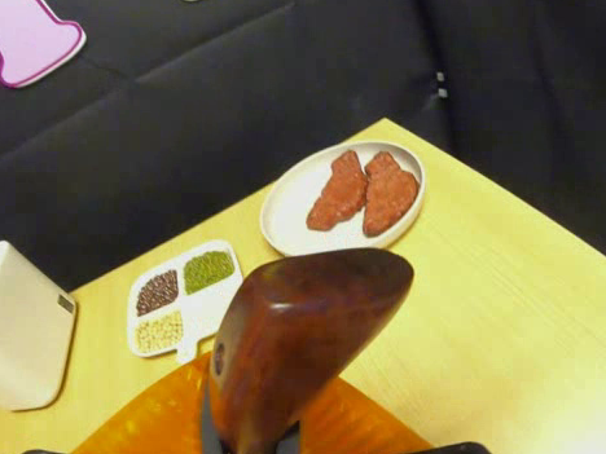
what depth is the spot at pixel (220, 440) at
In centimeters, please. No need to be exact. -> The depth of the spot at pixel (220, 440) is 9 centimeters.
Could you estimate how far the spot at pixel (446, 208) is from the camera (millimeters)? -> The distance from the camera to the spot at pixel (446, 208) is 411 millimeters.
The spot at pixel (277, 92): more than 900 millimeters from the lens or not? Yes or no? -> No.
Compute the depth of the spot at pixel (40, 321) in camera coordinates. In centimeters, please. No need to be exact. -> The camera is separated from the spot at pixel (40, 321) by 44 centimeters.
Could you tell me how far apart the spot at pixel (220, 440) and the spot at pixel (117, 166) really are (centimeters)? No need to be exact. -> The real-world distance between the spot at pixel (220, 440) and the spot at pixel (117, 166) is approximately 60 centimeters.
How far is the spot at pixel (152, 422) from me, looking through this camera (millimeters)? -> The estimated depth of the spot at pixel (152, 422) from the camera is 96 millimeters.
